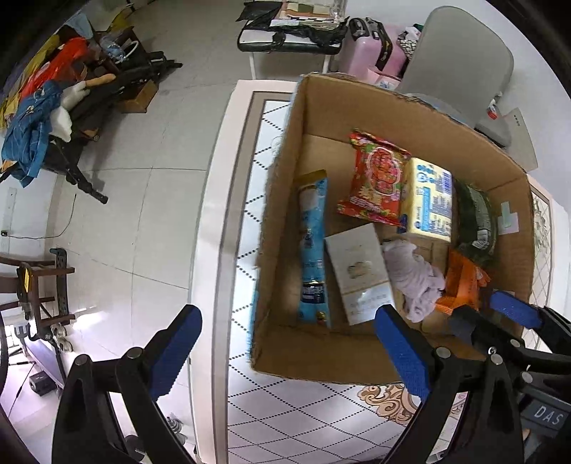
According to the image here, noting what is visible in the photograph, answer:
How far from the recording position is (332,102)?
0.607 feet

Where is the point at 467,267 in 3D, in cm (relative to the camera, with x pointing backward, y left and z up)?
(-19.4, -22.1, -3.3)

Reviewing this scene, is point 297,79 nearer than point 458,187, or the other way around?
point 458,187

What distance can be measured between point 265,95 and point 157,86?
1391 mm

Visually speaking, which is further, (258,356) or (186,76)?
(186,76)

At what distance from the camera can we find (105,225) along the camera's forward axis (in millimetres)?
962

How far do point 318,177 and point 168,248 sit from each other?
947 mm

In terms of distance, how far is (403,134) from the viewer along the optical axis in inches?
7.88

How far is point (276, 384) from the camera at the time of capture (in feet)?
0.795

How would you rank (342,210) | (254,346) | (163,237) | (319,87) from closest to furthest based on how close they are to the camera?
(254,346)
(319,87)
(342,210)
(163,237)

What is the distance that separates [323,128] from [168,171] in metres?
1.010

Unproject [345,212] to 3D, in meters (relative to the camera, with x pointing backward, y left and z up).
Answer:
(-0.219, -0.062, 0.029)

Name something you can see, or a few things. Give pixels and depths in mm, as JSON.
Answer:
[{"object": "tabletop", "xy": [246, 228], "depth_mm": 255}, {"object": "lilac cloth", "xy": [414, 275], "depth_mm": 206}]

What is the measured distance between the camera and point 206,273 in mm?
252

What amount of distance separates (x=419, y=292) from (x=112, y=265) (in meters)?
1.362

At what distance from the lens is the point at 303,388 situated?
9.51 inches

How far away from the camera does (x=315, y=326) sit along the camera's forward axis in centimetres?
23.2

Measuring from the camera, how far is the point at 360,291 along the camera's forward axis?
22.0cm
